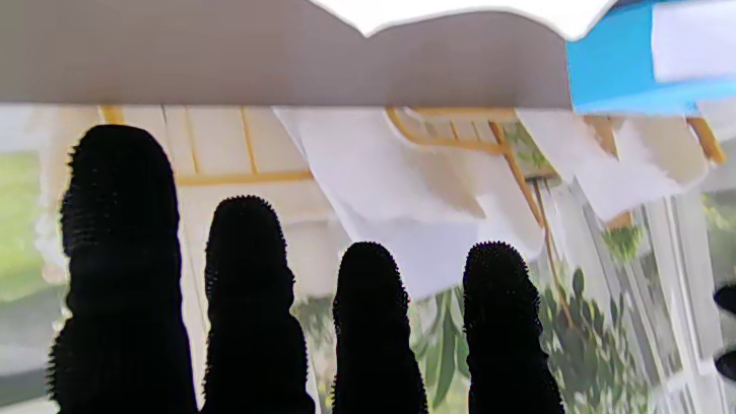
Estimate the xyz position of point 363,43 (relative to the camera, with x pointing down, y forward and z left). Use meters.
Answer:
(-0.104, 0.350, 0.002)

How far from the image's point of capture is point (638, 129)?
1.050 m

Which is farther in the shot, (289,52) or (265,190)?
(265,190)

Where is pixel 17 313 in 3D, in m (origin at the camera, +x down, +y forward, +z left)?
(0.072, 0.375, 0.239)

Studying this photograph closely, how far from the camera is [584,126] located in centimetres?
93.9

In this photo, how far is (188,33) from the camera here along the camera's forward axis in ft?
0.959

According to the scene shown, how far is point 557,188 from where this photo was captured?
33.04 inches

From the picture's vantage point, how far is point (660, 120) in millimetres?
1050

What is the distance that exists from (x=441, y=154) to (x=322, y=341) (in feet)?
0.931

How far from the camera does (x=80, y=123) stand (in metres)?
0.427

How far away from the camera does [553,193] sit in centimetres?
82.6

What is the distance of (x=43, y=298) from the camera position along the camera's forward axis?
38.5 cm

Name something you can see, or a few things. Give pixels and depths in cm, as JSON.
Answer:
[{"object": "white label", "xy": [713, 33], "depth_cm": 29.9}]

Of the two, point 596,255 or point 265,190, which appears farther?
point 596,255

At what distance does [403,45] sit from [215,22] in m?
0.135

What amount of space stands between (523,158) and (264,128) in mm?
413

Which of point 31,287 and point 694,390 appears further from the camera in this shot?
point 694,390

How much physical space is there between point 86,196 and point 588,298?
31.58 inches
